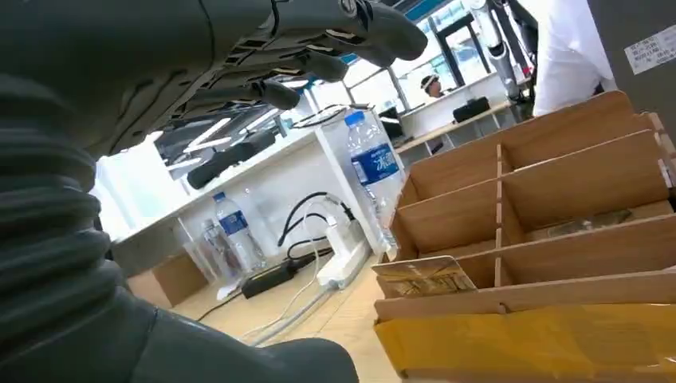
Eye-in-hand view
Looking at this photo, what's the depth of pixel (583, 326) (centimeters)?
17.9
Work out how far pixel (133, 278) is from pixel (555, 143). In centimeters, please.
111.0
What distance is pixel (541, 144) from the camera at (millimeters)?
290
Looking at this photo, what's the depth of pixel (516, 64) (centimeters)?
188.0
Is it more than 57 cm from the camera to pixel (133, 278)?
Yep.
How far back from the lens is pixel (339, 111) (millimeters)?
556
